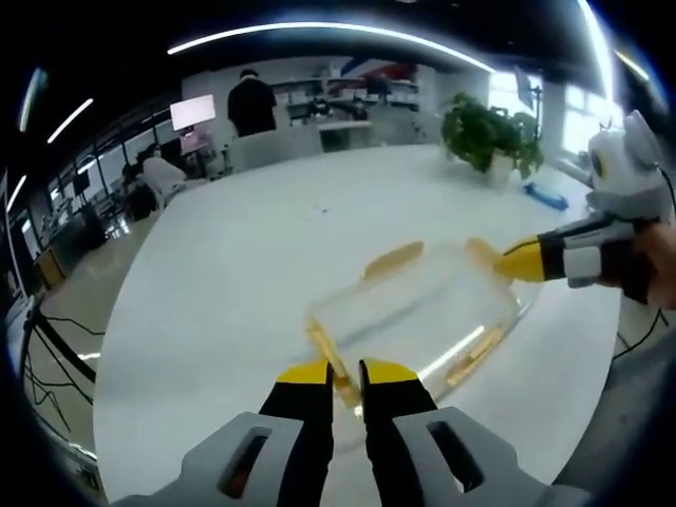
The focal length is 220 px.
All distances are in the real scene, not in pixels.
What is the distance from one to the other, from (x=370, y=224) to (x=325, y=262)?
0.131m

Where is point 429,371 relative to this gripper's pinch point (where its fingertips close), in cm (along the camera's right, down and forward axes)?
(7.9, 5.3, 4.7)

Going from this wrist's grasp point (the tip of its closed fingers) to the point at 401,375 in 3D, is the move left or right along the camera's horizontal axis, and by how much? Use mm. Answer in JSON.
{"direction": "right", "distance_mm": 27}

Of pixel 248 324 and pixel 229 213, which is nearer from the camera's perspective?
pixel 248 324

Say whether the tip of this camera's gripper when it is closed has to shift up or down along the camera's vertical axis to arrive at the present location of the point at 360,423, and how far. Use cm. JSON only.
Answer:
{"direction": "down", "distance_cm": 9.3}

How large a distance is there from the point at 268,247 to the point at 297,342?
202 mm

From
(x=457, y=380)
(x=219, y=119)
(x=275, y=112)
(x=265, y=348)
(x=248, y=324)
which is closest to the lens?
(x=457, y=380)

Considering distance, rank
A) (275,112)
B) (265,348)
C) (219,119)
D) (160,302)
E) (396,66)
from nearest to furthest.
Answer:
(265,348) < (160,302) < (275,112) < (219,119) < (396,66)

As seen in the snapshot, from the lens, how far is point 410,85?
3802mm

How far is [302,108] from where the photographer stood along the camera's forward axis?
3.390 meters

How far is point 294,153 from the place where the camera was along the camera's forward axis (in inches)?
36.33

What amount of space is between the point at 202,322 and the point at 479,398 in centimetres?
33.4

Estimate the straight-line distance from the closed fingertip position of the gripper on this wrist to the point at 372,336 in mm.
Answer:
90

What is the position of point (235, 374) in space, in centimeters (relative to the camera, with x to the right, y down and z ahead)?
(-11.5, 12.6, 19.2)

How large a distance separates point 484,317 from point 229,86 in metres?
4.400

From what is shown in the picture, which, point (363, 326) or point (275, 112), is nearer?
point (363, 326)

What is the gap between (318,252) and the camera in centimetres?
35.5

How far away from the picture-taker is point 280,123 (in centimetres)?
218.1

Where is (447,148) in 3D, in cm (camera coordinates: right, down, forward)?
(40.8, -42.2, 75.1)

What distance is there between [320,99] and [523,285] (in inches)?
154.01

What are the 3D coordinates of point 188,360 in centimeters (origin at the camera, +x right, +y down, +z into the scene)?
(-18.7, 12.7, 19.9)

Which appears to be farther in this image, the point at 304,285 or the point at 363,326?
the point at 304,285

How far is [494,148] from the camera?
1.666ft

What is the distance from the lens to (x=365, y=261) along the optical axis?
329mm

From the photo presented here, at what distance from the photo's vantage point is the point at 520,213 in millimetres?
435

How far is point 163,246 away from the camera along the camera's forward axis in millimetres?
427

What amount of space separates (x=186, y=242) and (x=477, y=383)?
1.904 ft
